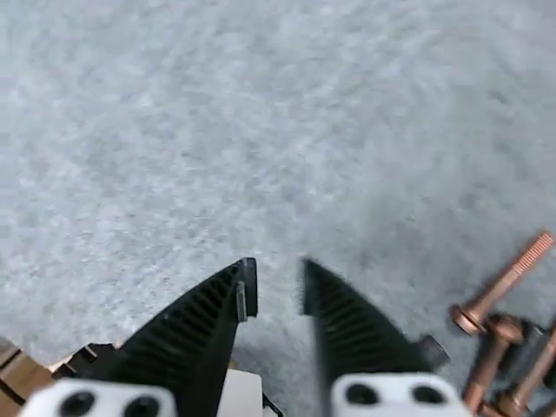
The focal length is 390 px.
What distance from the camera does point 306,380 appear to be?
0.788 feet

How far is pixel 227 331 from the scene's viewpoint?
108 mm

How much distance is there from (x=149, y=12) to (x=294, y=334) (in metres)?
0.18

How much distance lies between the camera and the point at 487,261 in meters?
0.22

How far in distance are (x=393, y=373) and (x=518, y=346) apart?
0.19 meters

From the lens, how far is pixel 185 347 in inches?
3.61

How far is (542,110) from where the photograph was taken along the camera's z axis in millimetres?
194

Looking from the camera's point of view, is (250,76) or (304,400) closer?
(250,76)

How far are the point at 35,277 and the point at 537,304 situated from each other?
285 mm

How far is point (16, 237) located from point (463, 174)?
235 mm

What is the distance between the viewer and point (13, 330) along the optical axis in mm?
220

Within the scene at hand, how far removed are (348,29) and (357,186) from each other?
0.08 meters

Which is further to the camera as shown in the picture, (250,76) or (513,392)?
(513,392)

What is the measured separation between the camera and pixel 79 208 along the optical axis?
20.3 cm

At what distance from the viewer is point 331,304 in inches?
4.15

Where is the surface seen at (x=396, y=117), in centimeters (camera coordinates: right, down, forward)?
(6.5, -4.2, 19.8)

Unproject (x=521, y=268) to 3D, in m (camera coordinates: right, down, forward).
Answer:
(0.142, 0.037, 0.220)

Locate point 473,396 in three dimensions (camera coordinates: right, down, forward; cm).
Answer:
(12.4, 11.6, 23.5)

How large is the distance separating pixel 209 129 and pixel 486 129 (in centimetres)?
13.8

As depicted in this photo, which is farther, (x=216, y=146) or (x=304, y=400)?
(x=304, y=400)

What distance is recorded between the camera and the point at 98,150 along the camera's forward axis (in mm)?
196
